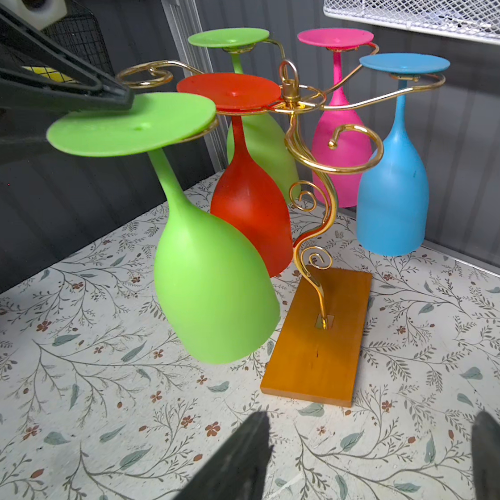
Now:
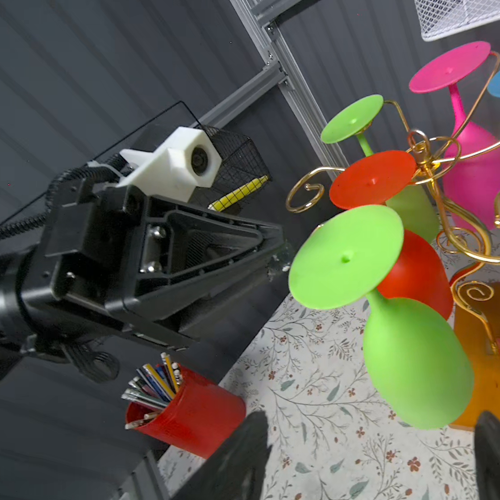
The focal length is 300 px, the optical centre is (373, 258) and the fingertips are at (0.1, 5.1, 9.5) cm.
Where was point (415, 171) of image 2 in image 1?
[278, 101]
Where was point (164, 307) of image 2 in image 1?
out of view
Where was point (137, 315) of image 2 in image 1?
out of view
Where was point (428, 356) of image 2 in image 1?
[228, 277]
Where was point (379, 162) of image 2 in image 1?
[244, 81]
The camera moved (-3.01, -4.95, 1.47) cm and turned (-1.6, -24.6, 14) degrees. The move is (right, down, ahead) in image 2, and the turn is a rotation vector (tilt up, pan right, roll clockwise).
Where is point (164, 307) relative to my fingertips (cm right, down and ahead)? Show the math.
In image 1: out of view, so can't triangulate
Estimated depth ≈ 15.3 cm
Right of the camera = (x - centre x) * depth / focal length = (164 - 373) * 15.3 / 300 = -10.7 cm
Down from the camera = (y - centre y) * depth / focal length = (307 - 258) * 15.3 / 300 = 2.5 cm
Offset = (right, down, depth) - fingertips = (-10.7, 2.5, 15.3) - (0.1, 5.1, 9.5) = (-10.8, -2.6, 5.8) cm
Would closing now pinch that exact spot? no
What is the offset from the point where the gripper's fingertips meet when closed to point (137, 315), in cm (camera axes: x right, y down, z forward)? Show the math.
In image 1: out of view, so can't triangulate
Estimated depth ≈ 14.8 cm
Right of the camera ≈ -11.6 cm
Down from the camera ≈ 2.6 cm
Offset = (right, down, depth) - fingertips = (-11.6, 2.6, 14.8) - (0.1, 5.1, 9.5) = (-11.7, -2.5, 5.3) cm
Would closing now pinch that exact spot? no
